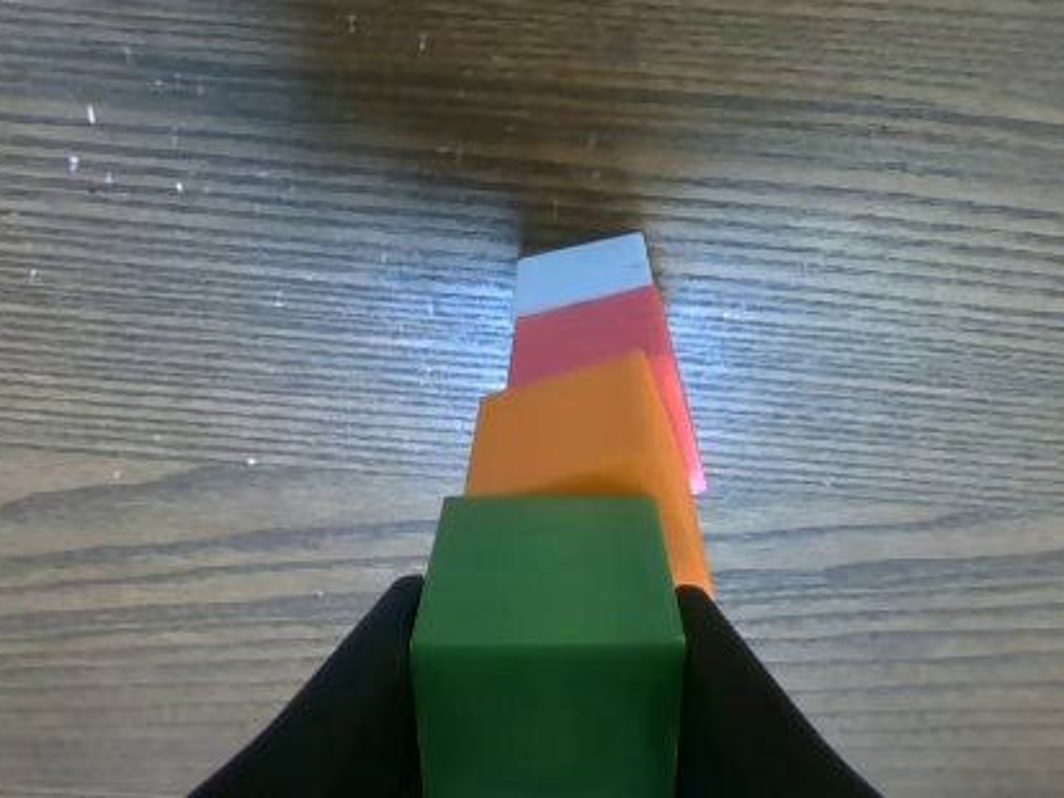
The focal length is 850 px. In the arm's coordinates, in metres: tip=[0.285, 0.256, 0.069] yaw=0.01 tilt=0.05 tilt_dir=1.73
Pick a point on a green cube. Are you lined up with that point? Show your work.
Green cube: at (539, 580)
Where the gripper would land: (557, 602)
Gap right in the image ≈ -0.002 m
Gap up in the image ≈ 0.012 m
Image right, in the arm's axes = (cos(yaw), sin(yaw)) = (cos(0.01), sin(0.01)) = (1.000, 0.010)
Image up, in the arm's axes = (-sin(yaw), cos(yaw)) = (-0.010, 1.000)
Move = gap right × image right + gap up × image up = -0.002 × (1.000, 0.010) + 0.012 × (-0.010, 1.000) = (-0.002, 0.012) m
Target = tip + move = (0.285, 0.256) + (-0.002, 0.012) = (0.283, 0.268) m
Distance to move = √((-0.002)² + 0.012²) = 0.012 m
Lined up (within 0.02 m)? 0.012 < 0.02, so yes
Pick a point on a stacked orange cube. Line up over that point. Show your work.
Stacked orange cube: at (573, 444)
Where the gripper would land: (557, 602)
Gap right in the image ≈ 0.001 m
Gap up in the image ≈ 0.013 m
Image right, in the arm's axes = (cos(yaw), sin(yaw)) = (cos(0.01), sin(0.01)) = (1.000, 0.010)
Image up, in the arm's axes = (-sin(yaw), cos(yaw)) = (-0.010, 1.000)
Move = gap right × image right + gap up × image up = 0.001 × (1.000, 0.010) + 0.013 × (-0.010, 1.000) = (0.001, 0.013) m
Target = tip + move = (0.285, 0.256) + (0.001, 0.013) = (0.286, 0.269) m
Distance to move = √(0.001² + 0.013²) = 0.013 m
Lined up already (within 0.02 m)? 0.013 < 0.02, so yes
